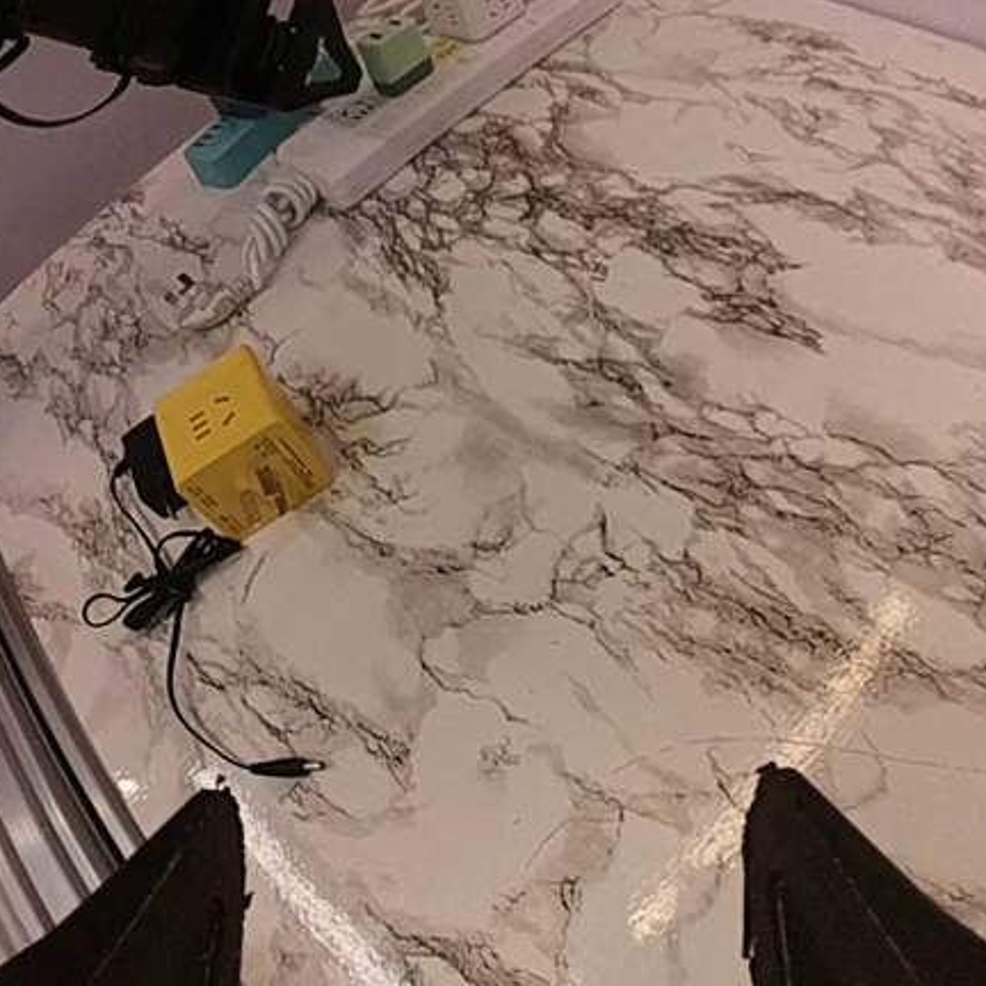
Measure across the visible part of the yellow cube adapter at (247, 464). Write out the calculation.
Real size ≈ 7.9 cm
Endpoints: (190, 379), (280, 514)
Apparent size = √((280 − 190)² + (514 − 379)²) = 162 px
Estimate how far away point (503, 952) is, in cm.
24.8
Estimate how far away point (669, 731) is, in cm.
27.9
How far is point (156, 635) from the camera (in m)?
0.36
